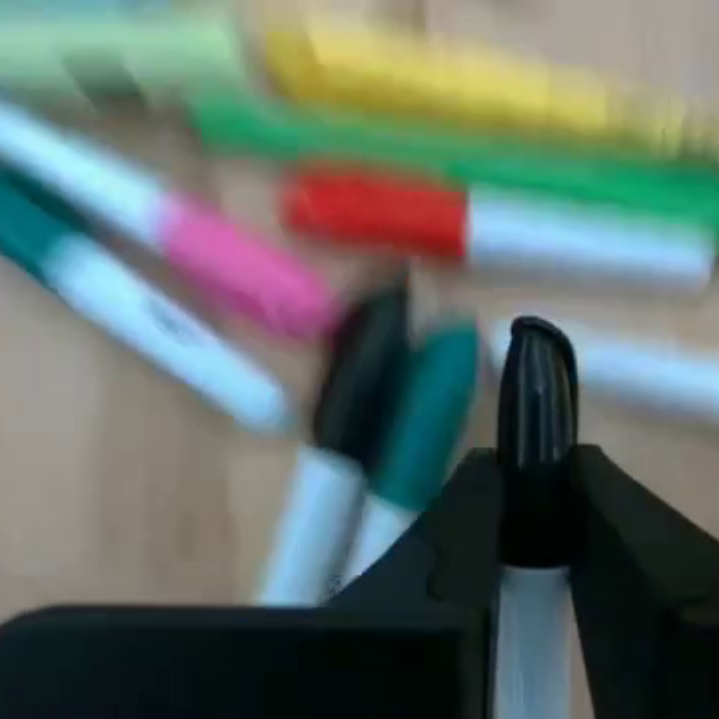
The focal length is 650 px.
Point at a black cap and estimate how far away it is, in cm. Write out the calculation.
Location: (540, 372)
Opposite edges: (537, 318), (537, 566)
Size in pixels = 566 - 318 = 248 px
True size ≈ 3.3 cm
Depth = focal length × true size / size in pixels = 650 × 3.3 / 248 = 8.6 cm
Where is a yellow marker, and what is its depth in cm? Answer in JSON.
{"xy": [344, 66], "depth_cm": 13.3}
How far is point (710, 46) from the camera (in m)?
0.148
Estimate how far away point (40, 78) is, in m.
0.128
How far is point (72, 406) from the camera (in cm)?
13.2
